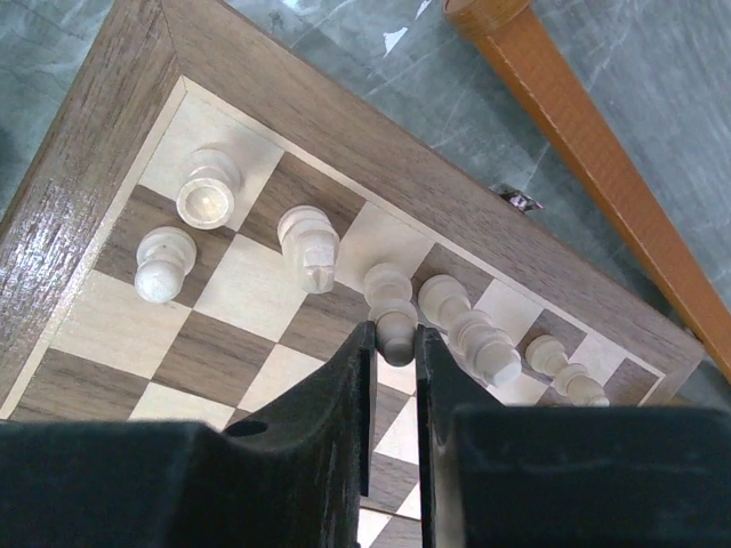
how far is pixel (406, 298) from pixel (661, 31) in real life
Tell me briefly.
The distance of pixel (661, 31) from pixel (406, 298) is about 15.6 cm.
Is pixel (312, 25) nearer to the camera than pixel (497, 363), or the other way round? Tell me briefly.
Of the two, pixel (497, 363) and pixel (312, 25), the one nearest the camera is pixel (497, 363).
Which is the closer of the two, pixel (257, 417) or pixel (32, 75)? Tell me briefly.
Out of pixel (257, 417) and pixel (32, 75), closest to the camera is pixel (257, 417).
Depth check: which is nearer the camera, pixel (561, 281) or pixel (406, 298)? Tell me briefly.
In the depth comparison of pixel (561, 281) and pixel (406, 298), the closer one is pixel (406, 298).
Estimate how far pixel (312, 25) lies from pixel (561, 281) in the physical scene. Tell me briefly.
The Euclidean distance from pixel (561, 281) to pixel (312, 25) measures 13.5 cm.
